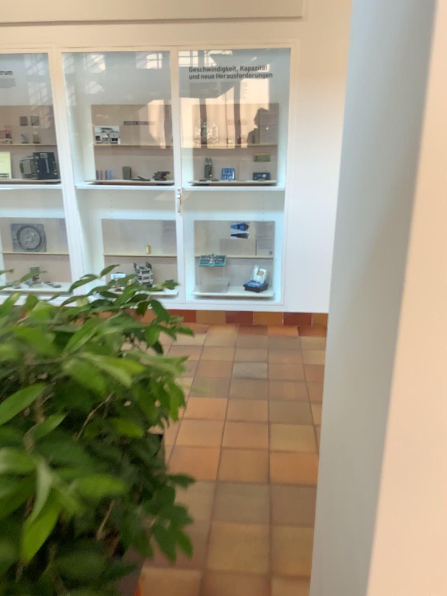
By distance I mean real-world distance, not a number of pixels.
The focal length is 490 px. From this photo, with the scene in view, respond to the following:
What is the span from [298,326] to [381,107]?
350 cm

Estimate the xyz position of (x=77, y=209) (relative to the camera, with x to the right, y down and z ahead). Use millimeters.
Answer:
(-1287, -723, 4336)

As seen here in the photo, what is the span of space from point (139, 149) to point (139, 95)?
42cm

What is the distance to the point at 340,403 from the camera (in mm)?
1003

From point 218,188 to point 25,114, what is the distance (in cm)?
179

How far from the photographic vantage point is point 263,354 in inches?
143

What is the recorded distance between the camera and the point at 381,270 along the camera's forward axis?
0.68 meters

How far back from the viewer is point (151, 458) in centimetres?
129

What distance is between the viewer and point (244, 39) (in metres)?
3.51

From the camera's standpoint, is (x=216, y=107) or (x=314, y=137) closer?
(x=314, y=137)

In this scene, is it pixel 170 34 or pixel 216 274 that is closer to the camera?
pixel 170 34

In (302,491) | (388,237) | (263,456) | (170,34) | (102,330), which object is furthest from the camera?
(170,34)

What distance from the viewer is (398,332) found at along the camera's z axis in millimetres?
603

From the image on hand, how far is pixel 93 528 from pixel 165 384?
0.34 metres

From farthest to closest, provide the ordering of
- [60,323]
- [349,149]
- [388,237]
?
[60,323] > [349,149] > [388,237]

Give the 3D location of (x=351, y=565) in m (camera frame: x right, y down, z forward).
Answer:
(0.22, 0.46, 0.83)

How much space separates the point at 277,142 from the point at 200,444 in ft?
8.23

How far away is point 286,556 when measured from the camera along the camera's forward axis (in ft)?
6.14

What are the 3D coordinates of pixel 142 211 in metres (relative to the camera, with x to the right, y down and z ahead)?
(-0.72, -0.71, 4.36)

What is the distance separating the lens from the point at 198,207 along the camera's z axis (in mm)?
4289

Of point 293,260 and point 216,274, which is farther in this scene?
point 216,274

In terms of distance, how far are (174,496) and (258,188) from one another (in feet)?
8.57

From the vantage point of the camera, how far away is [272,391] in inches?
122
